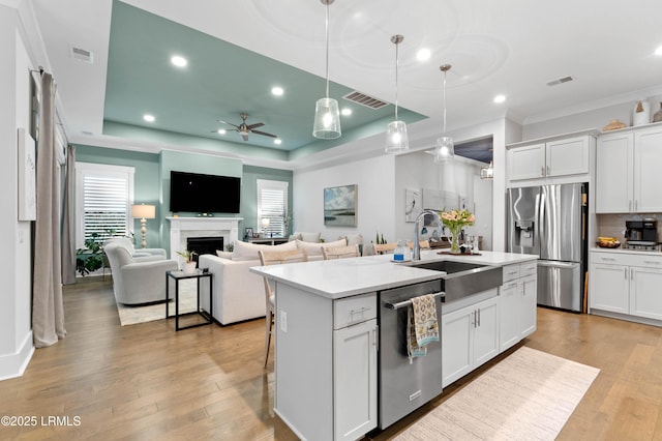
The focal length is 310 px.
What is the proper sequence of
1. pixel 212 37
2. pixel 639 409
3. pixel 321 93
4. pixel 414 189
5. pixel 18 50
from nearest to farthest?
pixel 639 409
pixel 18 50
pixel 212 37
pixel 321 93
pixel 414 189

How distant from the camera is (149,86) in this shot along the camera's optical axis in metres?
4.87

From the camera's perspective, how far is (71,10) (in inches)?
102

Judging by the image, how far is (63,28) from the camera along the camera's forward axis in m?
2.82

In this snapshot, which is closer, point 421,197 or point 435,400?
point 435,400

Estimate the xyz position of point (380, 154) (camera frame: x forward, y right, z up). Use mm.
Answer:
(6984, 1102, 1474)

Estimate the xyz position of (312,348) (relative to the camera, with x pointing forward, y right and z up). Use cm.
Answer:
(171, -10, -70)

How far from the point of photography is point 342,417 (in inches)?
63.2

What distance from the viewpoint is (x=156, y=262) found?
462cm

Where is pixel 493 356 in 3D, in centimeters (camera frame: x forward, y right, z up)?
(270, 141, -118)

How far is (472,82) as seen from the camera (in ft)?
13.1

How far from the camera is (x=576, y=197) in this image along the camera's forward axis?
4375mm

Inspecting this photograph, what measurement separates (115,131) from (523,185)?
26.5 ft

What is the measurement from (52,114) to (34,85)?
0.30 meters

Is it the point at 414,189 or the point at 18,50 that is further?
the point at 414,189

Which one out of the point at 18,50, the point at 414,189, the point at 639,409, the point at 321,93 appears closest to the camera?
the point at 639,409

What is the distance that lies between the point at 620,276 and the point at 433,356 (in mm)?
3721

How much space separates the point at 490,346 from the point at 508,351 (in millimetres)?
614

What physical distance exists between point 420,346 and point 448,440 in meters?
0.57

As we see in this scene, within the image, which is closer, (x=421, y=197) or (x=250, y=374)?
(x=250, y=374)

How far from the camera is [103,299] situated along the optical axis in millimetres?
4902

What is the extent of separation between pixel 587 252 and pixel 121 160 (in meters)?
9.09

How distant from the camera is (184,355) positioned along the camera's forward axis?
2.94 m
